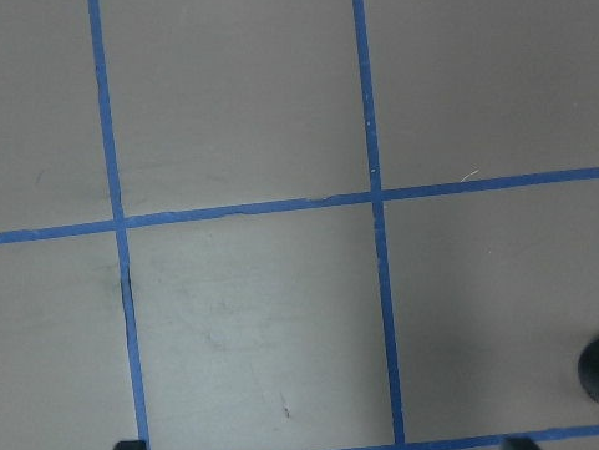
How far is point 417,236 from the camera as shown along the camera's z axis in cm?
53.5

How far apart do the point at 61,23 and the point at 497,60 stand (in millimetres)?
399

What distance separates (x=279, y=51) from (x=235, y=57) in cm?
4.0

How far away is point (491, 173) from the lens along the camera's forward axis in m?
0.534

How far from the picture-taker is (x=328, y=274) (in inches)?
21.04

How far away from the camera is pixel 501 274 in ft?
1.760

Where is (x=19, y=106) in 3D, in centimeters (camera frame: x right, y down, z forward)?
(-26.0, -11.0, 52.8)

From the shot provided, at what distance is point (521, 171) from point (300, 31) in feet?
0.779

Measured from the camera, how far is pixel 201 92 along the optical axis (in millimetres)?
530

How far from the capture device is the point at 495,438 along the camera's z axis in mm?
539

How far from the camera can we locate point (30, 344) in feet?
1.746

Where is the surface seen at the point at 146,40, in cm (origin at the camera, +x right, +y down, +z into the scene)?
(-14.0, -16.9, 52.8)

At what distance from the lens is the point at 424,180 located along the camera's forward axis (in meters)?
0.534

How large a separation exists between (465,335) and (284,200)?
209 millimetres

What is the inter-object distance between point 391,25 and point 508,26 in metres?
0.105

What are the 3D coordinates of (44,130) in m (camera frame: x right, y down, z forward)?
(-0.237, -0.088, 0.529)

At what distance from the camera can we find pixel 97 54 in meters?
0.528

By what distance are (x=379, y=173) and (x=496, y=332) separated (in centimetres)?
18.2
